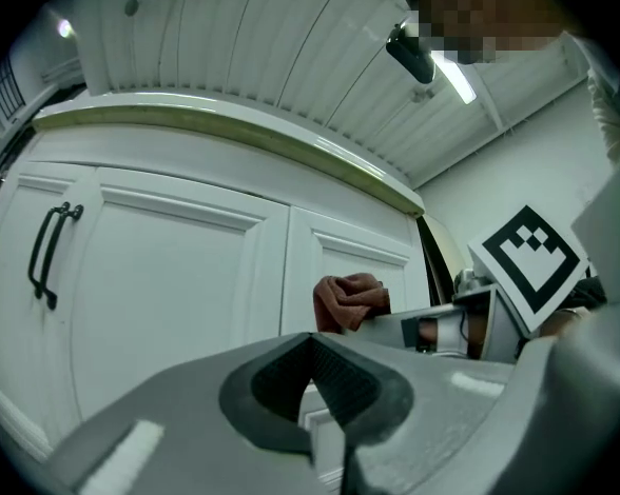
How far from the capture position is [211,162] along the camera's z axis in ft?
0.604

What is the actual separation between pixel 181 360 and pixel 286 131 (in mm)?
326

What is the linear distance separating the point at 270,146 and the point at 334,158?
10.8 centimetres

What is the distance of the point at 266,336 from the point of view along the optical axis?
151mm

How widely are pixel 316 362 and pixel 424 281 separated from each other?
34.3 cm

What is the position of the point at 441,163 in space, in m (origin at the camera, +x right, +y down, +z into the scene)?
(2.194, -1.419, 2.060)

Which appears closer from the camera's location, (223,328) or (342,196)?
(223,328)

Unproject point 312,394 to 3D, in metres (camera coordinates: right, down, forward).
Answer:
(0.004, 0.172, 0.144)

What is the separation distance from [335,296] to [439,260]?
1.898 m

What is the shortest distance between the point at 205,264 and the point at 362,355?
16.5 cm

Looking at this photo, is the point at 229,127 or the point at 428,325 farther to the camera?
the point at 229,127

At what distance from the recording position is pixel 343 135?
6.793ft

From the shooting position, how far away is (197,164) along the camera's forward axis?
174 mm

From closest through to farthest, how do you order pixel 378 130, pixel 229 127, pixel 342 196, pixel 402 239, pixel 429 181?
pixel 229 127 < pixel 342 196 < pixel 402 239 < pixel 378 130 < pixel 429 181

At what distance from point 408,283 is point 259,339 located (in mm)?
290

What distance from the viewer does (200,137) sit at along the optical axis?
0.613 feet

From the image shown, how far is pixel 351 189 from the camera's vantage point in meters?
0.298

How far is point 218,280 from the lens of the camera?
0.152 m

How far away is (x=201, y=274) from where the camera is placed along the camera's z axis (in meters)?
0.146

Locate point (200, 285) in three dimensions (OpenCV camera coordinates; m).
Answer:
(-0.113, 0.039, 0.142)

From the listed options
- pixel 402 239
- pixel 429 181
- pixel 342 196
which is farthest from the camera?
pixel 429 181

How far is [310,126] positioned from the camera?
6.251 ft

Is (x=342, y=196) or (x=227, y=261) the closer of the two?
(x=227, y=261)
